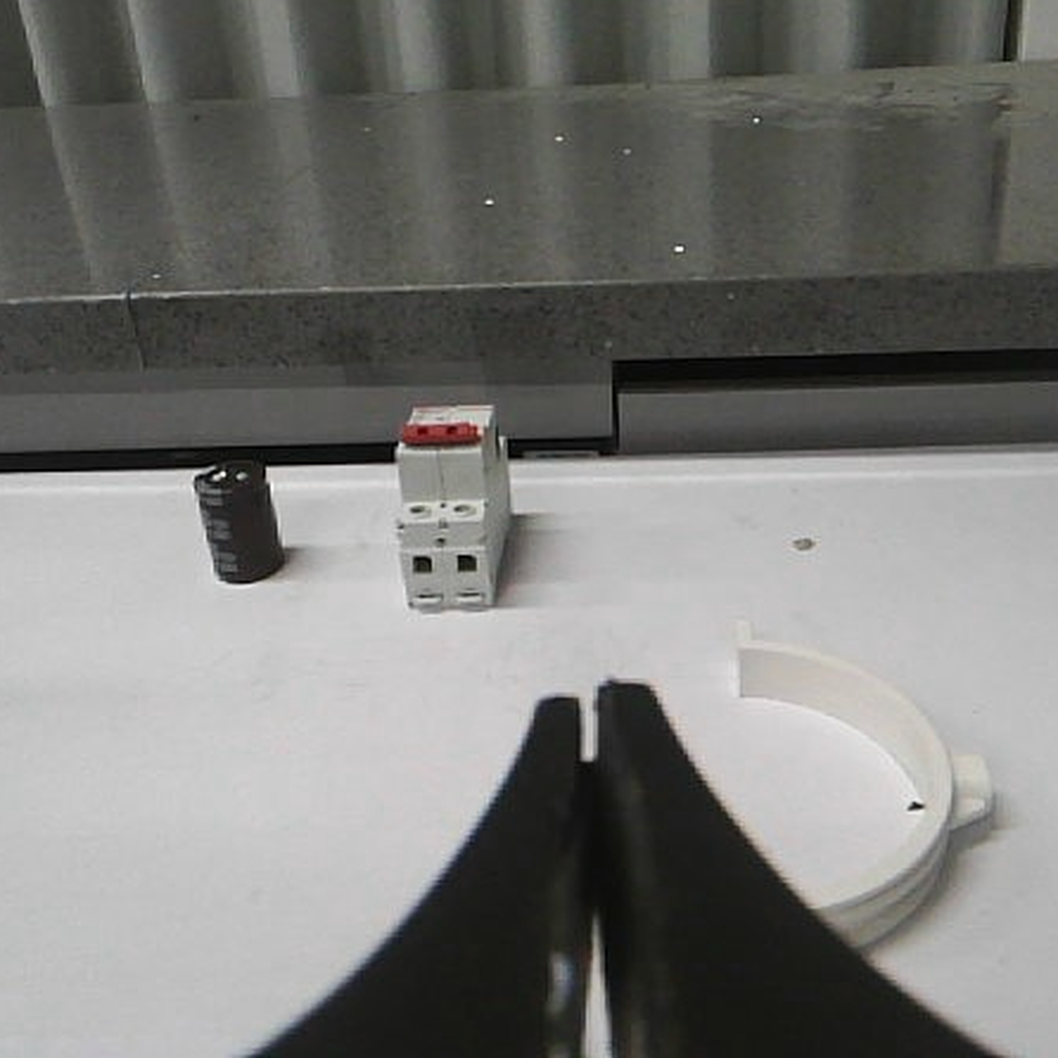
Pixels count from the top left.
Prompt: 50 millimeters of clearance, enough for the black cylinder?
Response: Yes.

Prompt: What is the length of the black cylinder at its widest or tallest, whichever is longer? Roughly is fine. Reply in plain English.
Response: The physical length of the black cylinder comes to roughly 51 millimeters.

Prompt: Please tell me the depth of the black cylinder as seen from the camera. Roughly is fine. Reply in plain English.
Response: Along the camera's viewing axis, the black cylinder is 486 millimeters out.

